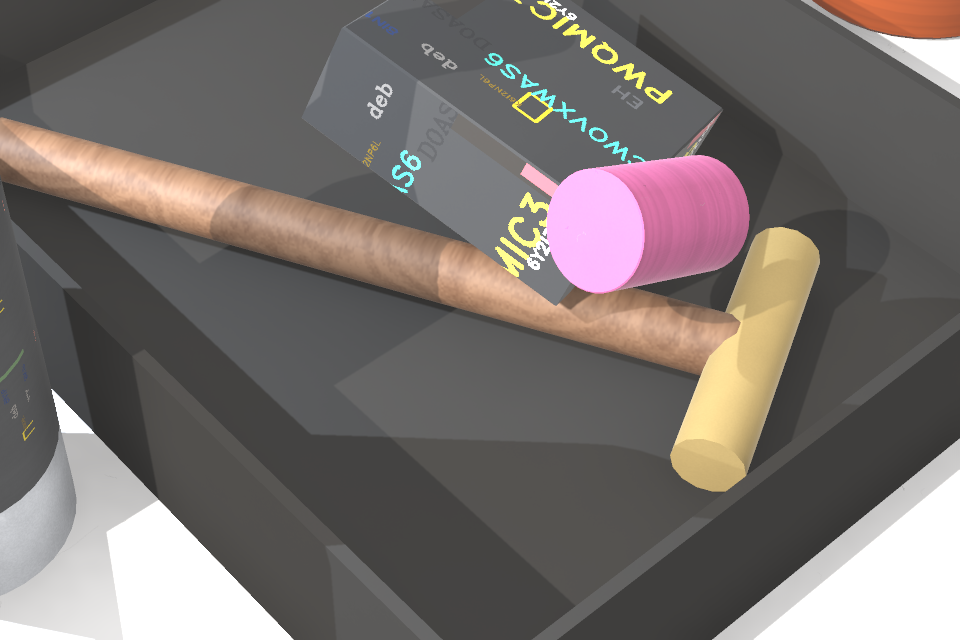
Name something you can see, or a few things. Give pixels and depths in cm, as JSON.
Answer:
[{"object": "cylinder", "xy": [646, 222], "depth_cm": 59.3}, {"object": "box", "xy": [499, 113], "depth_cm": 66.1}]

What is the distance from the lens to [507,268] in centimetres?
67.3

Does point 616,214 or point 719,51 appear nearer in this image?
point 616,214

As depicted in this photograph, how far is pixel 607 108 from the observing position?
2.272 feet

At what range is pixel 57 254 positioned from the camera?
725mm

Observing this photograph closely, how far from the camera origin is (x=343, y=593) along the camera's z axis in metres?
0.552

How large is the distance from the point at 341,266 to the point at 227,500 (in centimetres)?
13.9

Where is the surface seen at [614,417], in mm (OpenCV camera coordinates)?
(48, 35, 672)

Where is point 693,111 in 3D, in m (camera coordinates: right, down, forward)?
(0.082, -0.080, 0.716)

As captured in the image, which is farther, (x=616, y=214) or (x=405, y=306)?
(x=405, y=306)

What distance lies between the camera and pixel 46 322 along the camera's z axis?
64.6cm

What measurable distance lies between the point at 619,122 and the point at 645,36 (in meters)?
0.124

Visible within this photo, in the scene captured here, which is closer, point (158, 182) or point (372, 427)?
point (372, 427)

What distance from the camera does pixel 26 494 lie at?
599mm

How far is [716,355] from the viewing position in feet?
2.174

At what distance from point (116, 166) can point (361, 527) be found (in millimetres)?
185

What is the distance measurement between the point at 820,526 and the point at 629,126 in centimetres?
16.7

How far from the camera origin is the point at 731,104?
77.9 cm
